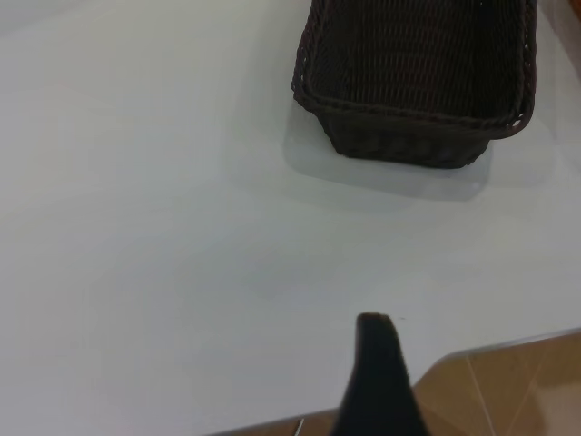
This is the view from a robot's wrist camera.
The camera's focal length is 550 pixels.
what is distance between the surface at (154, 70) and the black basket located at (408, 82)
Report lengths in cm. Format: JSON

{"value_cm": 27.6}

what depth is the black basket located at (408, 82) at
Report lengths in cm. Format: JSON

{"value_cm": 58.4}

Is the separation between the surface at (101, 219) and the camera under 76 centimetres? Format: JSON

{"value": true}

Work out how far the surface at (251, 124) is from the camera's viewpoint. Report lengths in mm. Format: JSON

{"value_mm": 578}

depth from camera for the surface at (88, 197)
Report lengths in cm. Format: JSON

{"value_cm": 54.0}

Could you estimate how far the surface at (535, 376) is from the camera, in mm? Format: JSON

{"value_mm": 1196}

